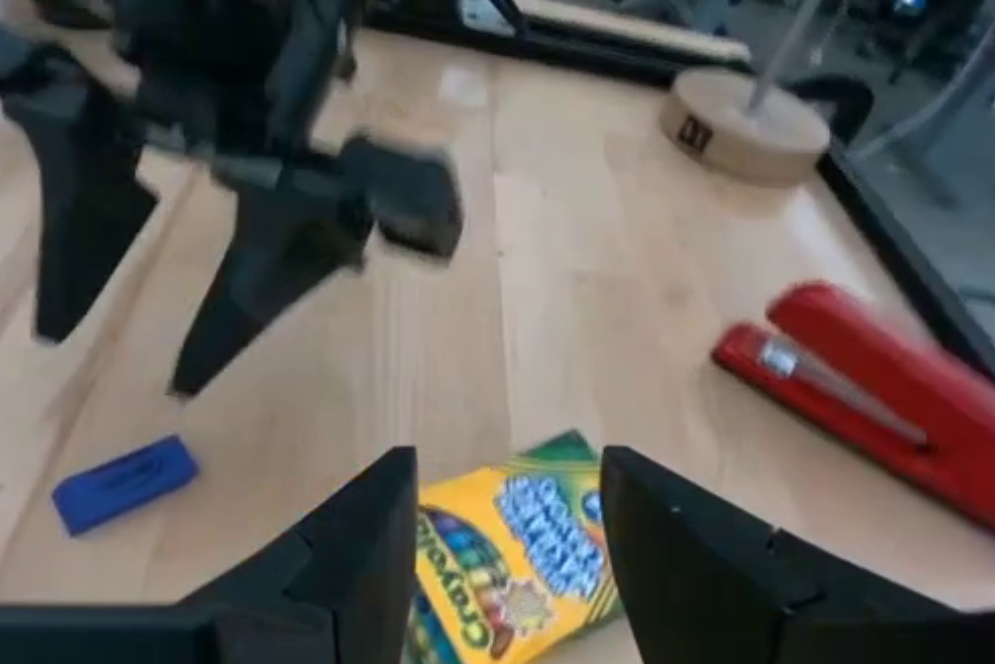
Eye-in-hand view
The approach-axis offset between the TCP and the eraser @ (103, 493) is 116 mm.
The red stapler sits 296 mm from the gripper's fingertips.
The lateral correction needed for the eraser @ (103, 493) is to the left.
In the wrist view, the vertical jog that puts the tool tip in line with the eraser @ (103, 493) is 79 mm down.
